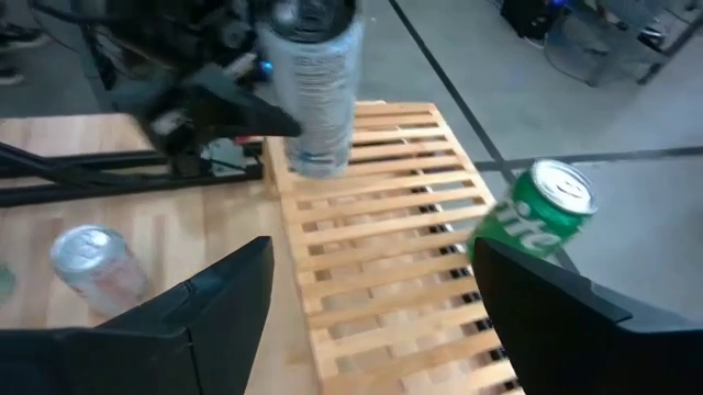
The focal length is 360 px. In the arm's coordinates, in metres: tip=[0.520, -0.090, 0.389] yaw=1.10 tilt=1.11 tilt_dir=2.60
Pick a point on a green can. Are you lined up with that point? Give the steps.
Green can: pixel (535, 219)
Going straight down, the gripper lands: below the image
Error right in the image ~ 0.154 m
Error up in the image ~ 0.119 m
Image right, in the arm's axes = (cos(yaw), sin(yaw)) = (cos(1.10), sin(1.10)) = (0.454, 0.891)
Image up, in the arm's axes = (-sin(yaw), cos(yaw)) = (-0.891, 0.454)
Move = error right * image right + error up * image up = 0.154 * (0.454, 0.891) + 0.119 * (-0.891, 0.454) = (-0.036, 0.191) m
New position = tip + move = (0.520, -0.090) + (-0.036, 0.191) = (0.484, 0.101) m
Distance to move = sqrt((-0.036)**2 + 0.191**2) = 0.194 m
Lined up (within 0.02 m)? 0.194 >= 0.02, so no
